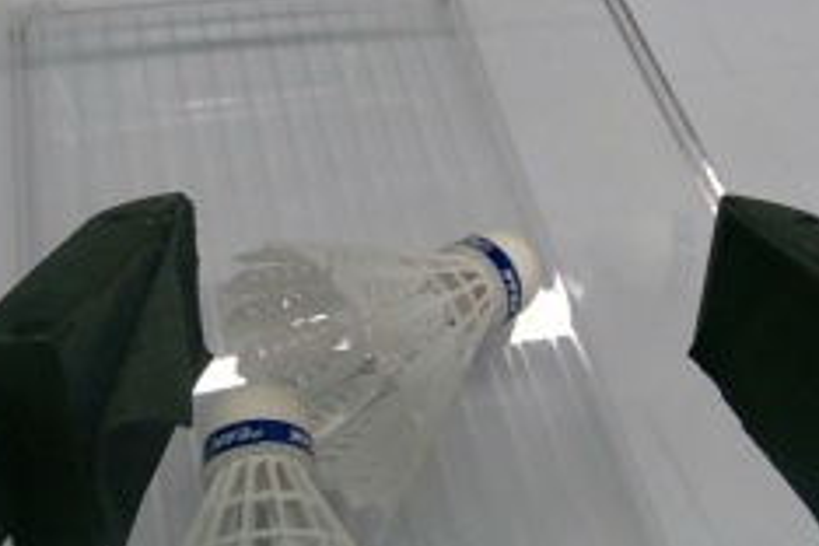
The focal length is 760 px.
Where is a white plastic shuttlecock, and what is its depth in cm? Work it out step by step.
Location: (358, 327)
Opposite edges: (240, 255), (453, 391)
Size in the image = √((453 - 240)² + (391 - 255)²) = 253 px
Actual size ≈ 5.9 cm
Distance from the camera = focal length × actual size / size in the image = 760 × 5.9 / 253 = 17.7 cm
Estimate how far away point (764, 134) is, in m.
0.273
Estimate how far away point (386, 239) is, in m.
0.232
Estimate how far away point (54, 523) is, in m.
0.077
